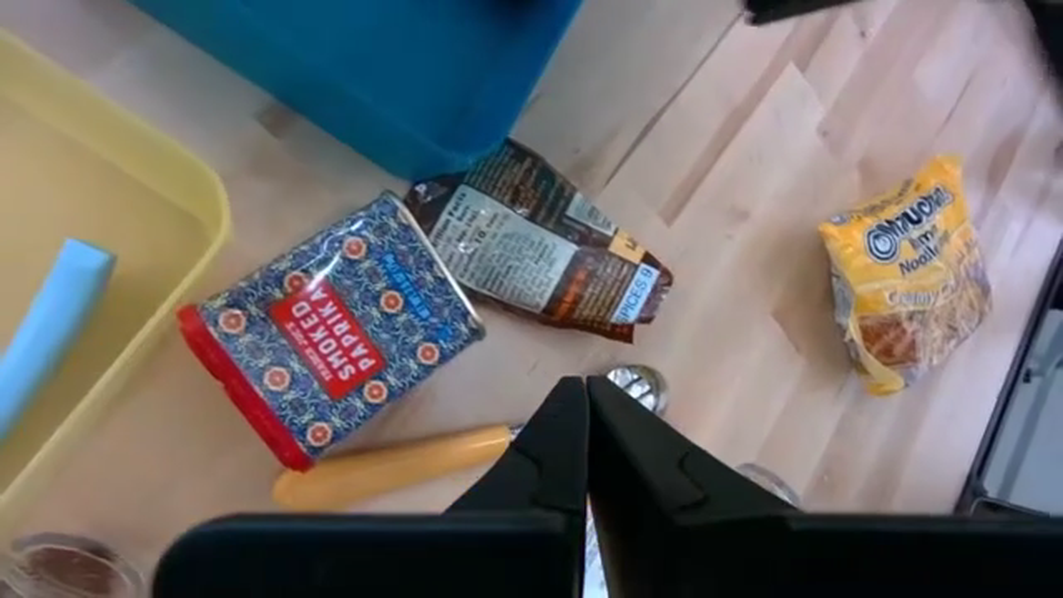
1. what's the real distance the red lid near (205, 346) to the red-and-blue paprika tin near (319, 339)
33 mm
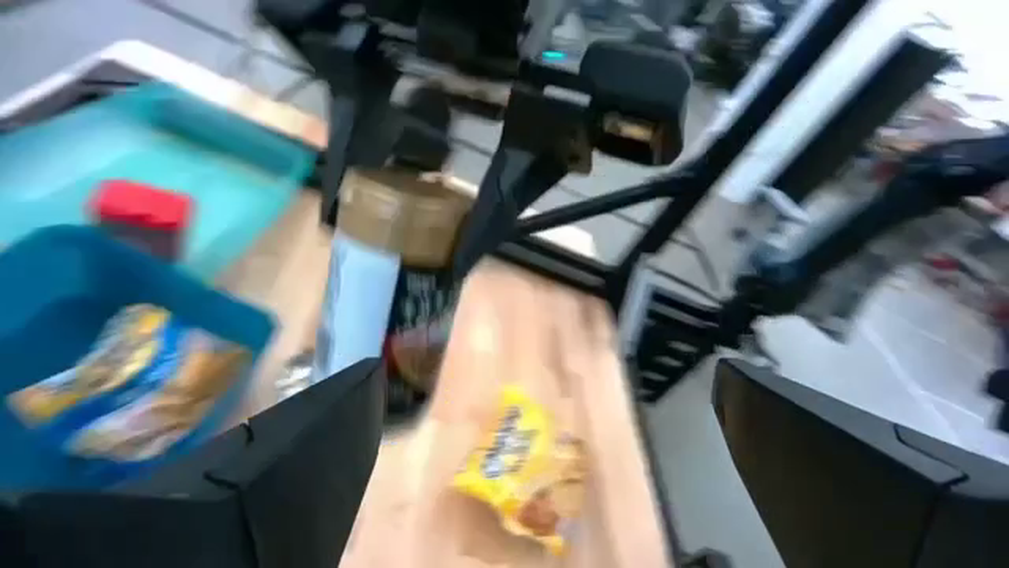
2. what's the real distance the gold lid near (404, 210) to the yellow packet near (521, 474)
331 mm
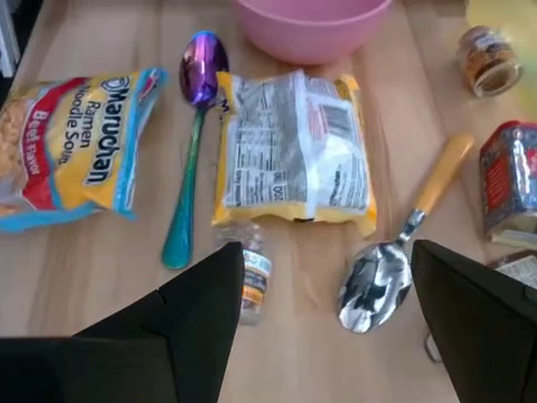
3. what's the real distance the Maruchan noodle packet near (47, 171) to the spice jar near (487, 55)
346 mm
